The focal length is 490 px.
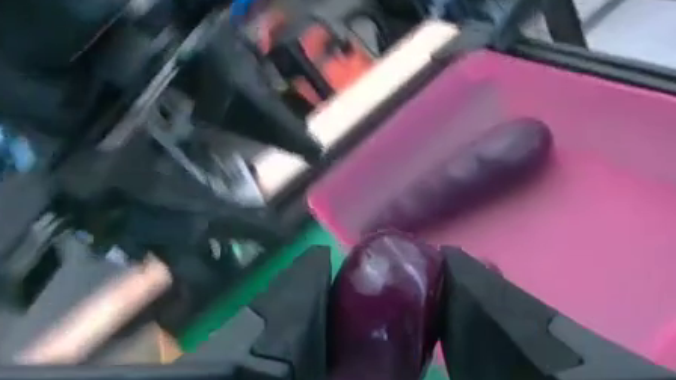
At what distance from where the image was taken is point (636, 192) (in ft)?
1.011

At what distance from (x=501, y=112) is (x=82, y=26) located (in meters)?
0.333

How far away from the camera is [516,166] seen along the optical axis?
348 mm

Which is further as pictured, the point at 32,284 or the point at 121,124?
the point at 121,124

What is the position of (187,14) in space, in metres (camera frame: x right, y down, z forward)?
(-0.070, -0.082, 0.226)

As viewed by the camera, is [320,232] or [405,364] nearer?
[405,364]

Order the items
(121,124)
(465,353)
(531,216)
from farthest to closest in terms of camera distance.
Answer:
(531,216) → (121,124) → (465,353)

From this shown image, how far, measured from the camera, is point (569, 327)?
69 mm

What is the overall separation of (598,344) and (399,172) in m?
0.353

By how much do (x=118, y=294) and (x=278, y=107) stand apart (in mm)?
405

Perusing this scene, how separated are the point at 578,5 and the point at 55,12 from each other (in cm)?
211.1

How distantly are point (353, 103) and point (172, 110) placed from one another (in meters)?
0.370

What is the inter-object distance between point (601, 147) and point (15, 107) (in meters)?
0.333

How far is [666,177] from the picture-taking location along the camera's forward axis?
29.1 cm

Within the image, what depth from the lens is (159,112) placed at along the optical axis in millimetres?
216

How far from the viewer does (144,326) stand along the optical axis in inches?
19.07

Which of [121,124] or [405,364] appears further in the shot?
[121,124]

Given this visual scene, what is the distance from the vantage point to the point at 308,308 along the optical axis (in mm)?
74

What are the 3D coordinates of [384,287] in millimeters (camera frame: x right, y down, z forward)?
(8, 17, 87)

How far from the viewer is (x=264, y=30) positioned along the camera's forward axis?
2028 mm

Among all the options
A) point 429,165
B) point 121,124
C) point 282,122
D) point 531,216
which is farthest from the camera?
point 429,165

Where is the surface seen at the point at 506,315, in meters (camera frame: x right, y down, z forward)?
(0.025, 0.019, 0.073)

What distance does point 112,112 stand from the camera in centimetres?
19.8
